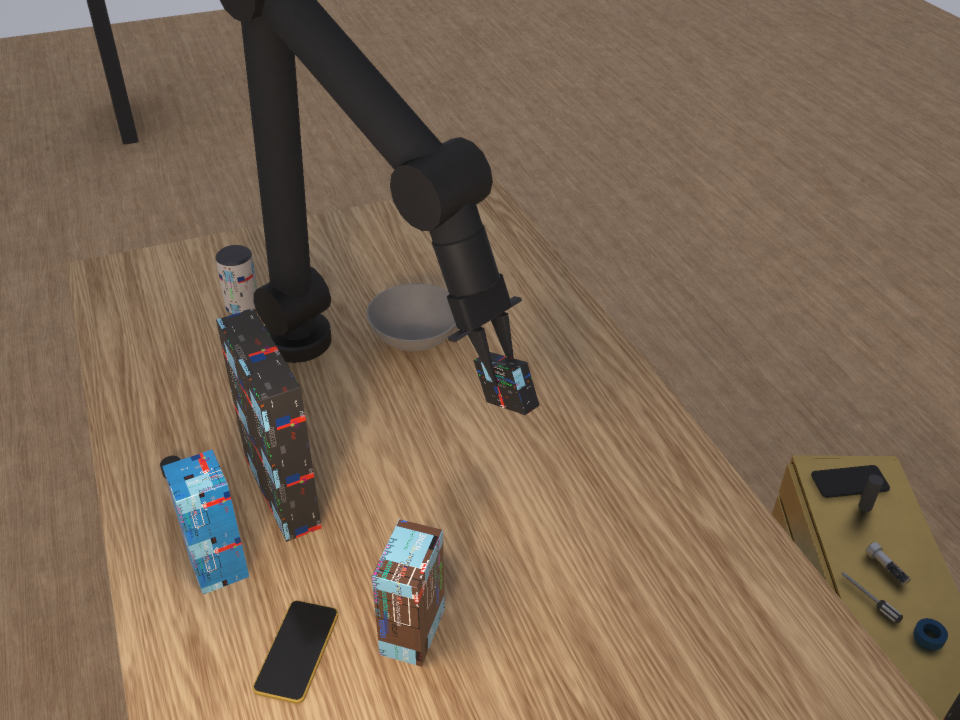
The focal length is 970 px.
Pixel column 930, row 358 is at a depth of 10.6 feet.
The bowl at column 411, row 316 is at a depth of 6.0 feet.
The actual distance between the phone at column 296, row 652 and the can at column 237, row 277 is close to 2.5 feet.
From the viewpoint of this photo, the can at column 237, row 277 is 5.8 feet away.
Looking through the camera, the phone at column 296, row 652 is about 4.2 feet away.
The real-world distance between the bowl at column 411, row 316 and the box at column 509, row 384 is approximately 1.6 feet.
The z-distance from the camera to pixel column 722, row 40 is 17.2 feet.
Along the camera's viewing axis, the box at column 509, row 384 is 4.5 feet out.
